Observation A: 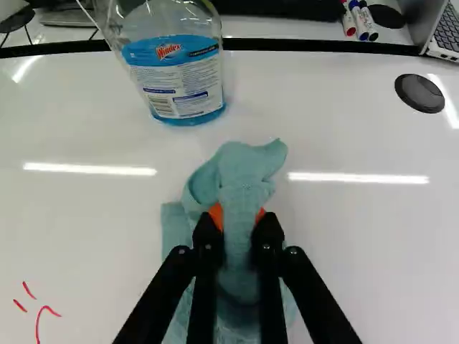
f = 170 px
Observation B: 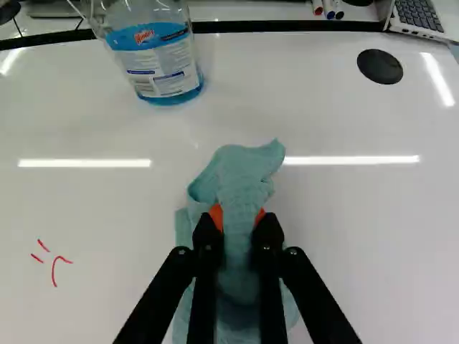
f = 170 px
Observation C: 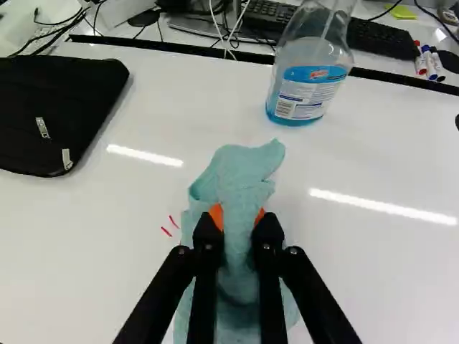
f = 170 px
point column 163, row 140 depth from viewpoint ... 32.1 centimetres
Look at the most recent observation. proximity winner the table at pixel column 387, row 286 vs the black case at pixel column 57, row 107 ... the table
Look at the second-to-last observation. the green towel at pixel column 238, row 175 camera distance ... 13.8 centimetres
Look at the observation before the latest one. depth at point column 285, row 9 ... 35.8 centimetres
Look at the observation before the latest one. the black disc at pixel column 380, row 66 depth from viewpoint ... 32.1 centimetres
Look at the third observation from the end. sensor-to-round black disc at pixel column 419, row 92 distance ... 28.7 centimetres
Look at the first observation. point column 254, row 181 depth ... 14.1 centimetres
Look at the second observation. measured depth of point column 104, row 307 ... 20.4 centimetres
